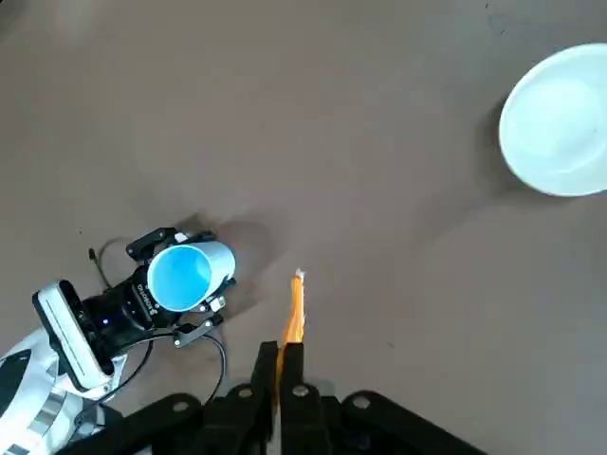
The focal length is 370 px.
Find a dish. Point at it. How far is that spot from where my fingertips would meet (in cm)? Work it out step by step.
Where the fingertips would meet: pixel (284, 357), depth ~ 15.6 cm
Dish: pixel (561, 122), depth ~ 33.4 cm
Ahead = object depth - fingertip depth = 33.4 - 15.6 = 17.8 cm
Right of the fingertips ~ 24.3 cm
Down from the fingertips ~ -15.2 cm
Distance = sqrt(ahead**2 + right**2 + down**2) = sqrt(17.8**2 + 24.3**2 + (-15.2)**2) = 33.7 cm
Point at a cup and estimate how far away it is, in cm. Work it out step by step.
Pixel: (180, 276)
Opposite edges: (154, 297), (225, 245)
Apparent span = sqrt((225 - 154)**2 + (297 - 245)**2) = 88 px
Physical span ~ 9.8 cm
Depth = focal length * physical span / apparent span = 370 * 9.8 / 88 = 41.2 cm
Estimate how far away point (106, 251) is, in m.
0.519
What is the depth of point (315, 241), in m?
0.434
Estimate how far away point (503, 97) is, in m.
0.353
